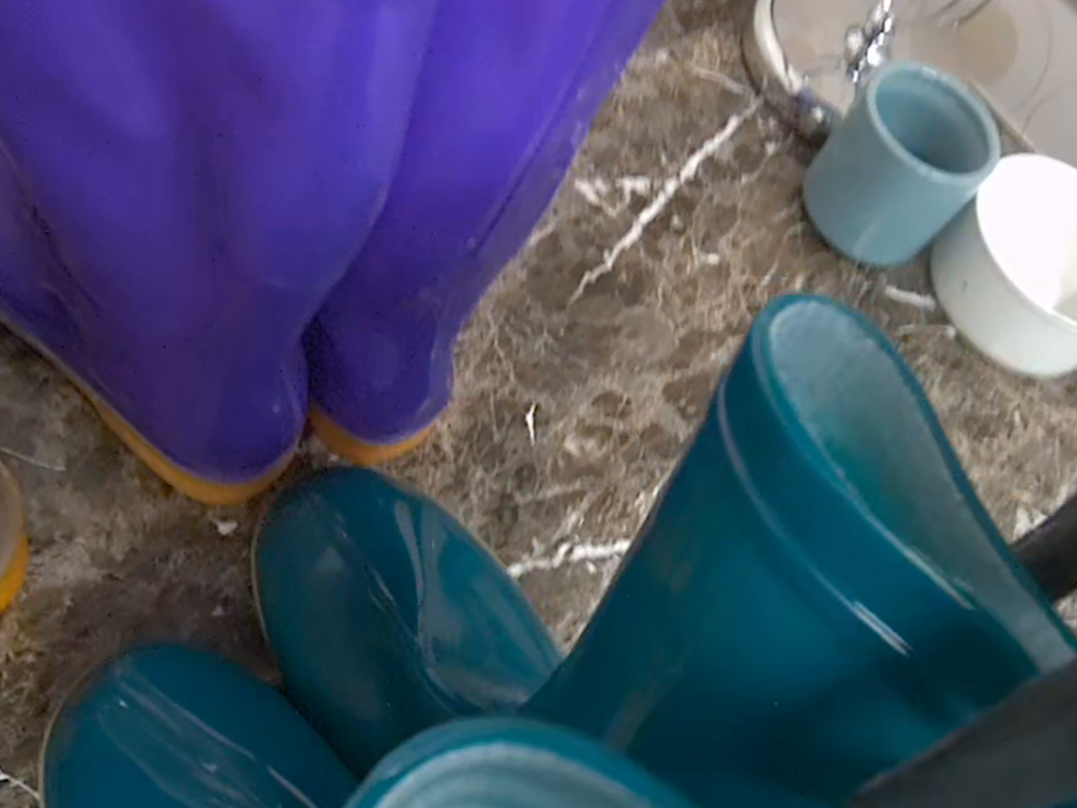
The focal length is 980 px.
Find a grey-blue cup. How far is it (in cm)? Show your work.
Location: (880, 191)
Edge pixels: (843, 253), (959, 81)
Span in pixels = sqrt((959 - 843)^2 + (253 - 81)^2) = 207 px
Real span ≈ 10.5 cm
Distance = focal length * real span / span in pixels = 980 * 10.5 / 207 = 49.7 cm
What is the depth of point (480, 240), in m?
0.274
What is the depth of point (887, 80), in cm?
50.8
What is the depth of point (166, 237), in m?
0.267
